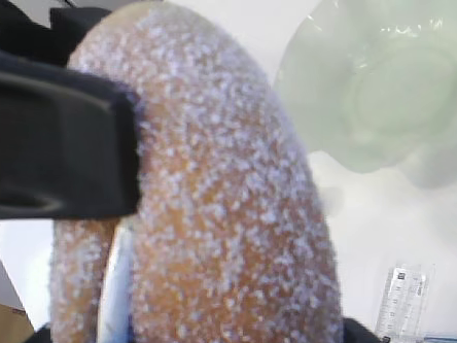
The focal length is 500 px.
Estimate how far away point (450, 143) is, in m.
0.43
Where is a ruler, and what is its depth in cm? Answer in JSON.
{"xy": [406, 290], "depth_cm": 40.3}
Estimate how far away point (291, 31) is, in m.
0.61
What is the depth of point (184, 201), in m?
0.08
